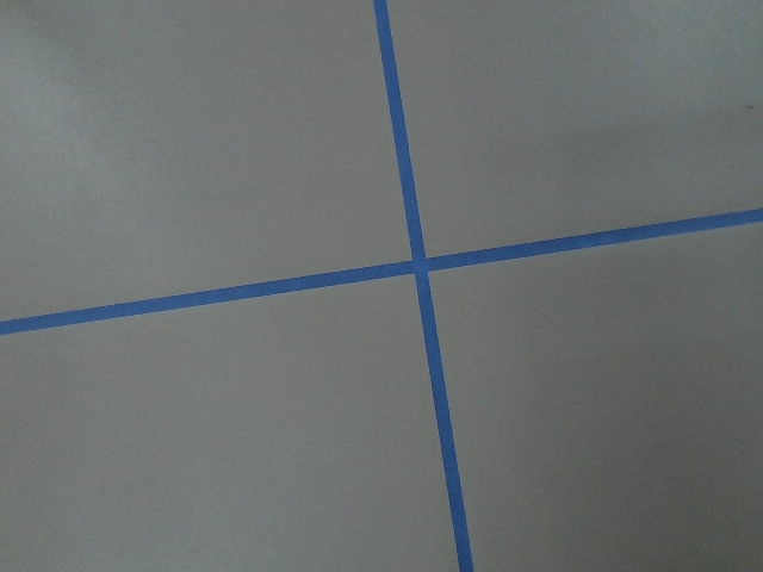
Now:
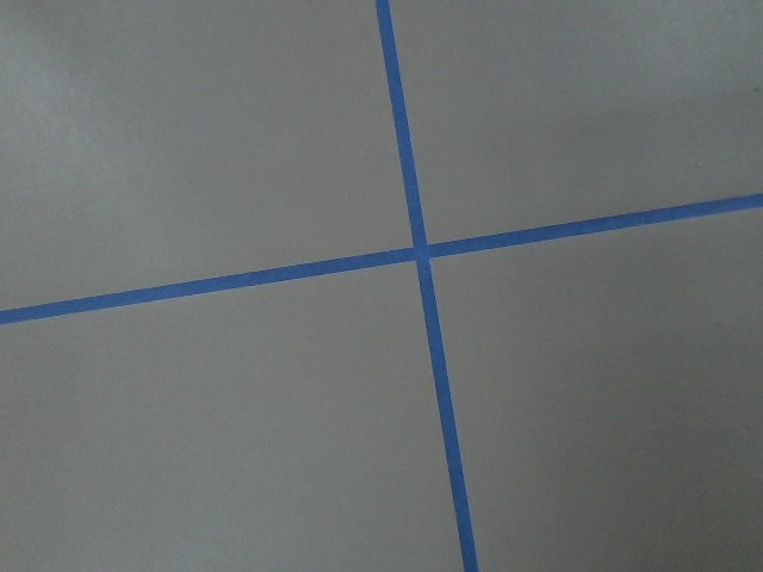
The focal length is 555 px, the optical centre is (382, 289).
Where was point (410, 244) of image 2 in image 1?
[409, 258]
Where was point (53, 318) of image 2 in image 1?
[53, 329]
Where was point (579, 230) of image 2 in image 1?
[576, 244]
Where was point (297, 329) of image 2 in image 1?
[296, 341]
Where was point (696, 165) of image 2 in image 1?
[691, 180]
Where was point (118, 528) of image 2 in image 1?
[117, 538]
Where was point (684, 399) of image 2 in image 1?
[679, 412]
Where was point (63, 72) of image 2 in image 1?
[65, 84]
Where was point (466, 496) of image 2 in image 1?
[464, 507]
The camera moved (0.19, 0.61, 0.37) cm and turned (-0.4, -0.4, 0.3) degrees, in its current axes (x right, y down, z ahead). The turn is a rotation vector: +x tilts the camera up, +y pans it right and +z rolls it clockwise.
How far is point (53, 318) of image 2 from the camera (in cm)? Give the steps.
In image 1: (53, 329)
Lens distortion: small
Corrected for the turn = (53, 329) rotated by (0.4, 0.4, -0.3) degrees = (59, 327)
Parallax in y = 327 - 318 = 9 px, too small to triangulate
Estimated depth ~ 41.8 cm
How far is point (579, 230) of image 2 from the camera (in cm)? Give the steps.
In image 1: (576, 244)
Lens distortion: small
Corrected for the turn = (576, 244) rotated by (0.4, 0.4, -0.3) degrees = (580, 239)
Parallax in y = 239 - 230 = 9 px, too small to triangulate
Estimated depth ~ 40.4 cm
